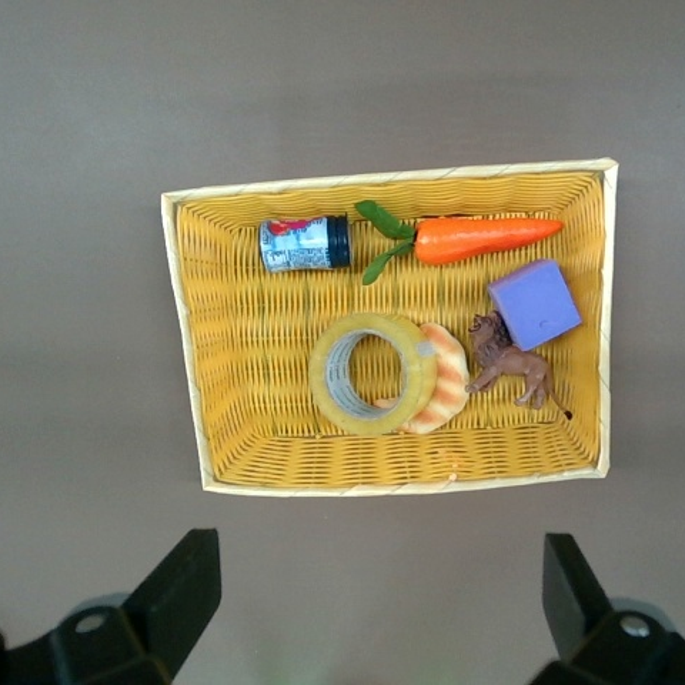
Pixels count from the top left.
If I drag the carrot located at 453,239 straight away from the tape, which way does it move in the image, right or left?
right
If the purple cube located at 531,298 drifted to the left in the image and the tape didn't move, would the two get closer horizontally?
yes
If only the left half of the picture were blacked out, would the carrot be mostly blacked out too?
no
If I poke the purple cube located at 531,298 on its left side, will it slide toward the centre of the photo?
no
